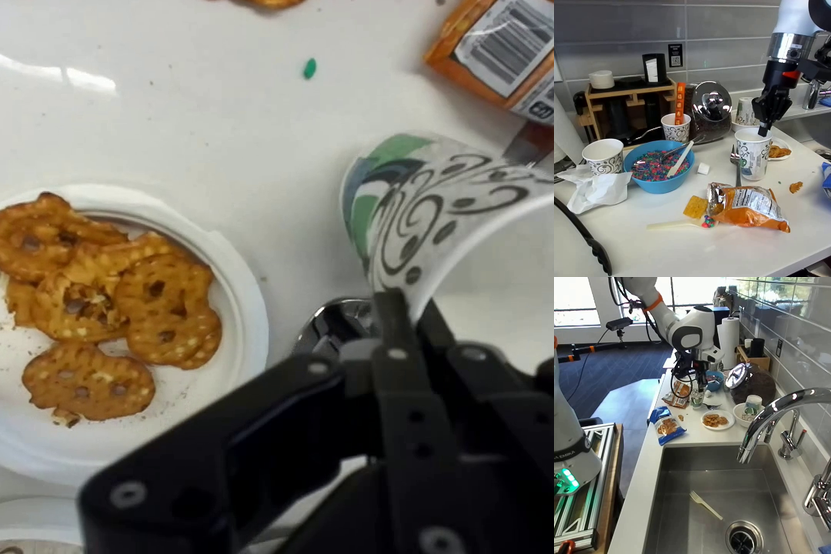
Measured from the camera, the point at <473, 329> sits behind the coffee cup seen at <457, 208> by 51 millimetres.
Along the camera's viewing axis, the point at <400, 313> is 153 millimetres out.
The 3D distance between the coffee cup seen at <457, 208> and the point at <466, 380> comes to 59 millimetres.
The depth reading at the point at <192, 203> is 269 millimetres.
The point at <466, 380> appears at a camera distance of 118 millimetres.
